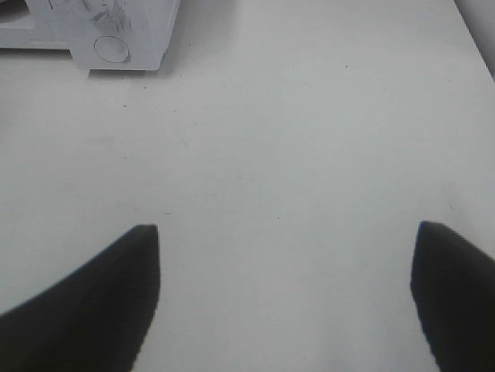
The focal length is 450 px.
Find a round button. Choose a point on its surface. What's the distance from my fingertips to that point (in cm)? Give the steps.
Where the fingertips would meet: at (287, 255), depth ≈ 12.0 cm
Round button: at (112, 48), depth ≈ 48.9 cm
Ahead = object depth - fingertip depth = 48.9 - 12.0 = 36.9 cm
Right of the fingertips ≈ -18.9 cm
Down from the fingertips ≈ -12.8 cm
Straight-line distance = sqrt(ahead^2 + right^2 + down^2) = sqrt(36.9^2 + (-18.9)^2 + (-12.8)^2) = 43.4 cm
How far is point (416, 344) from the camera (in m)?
0.333
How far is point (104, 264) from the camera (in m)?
0.092
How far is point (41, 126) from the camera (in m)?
0.473
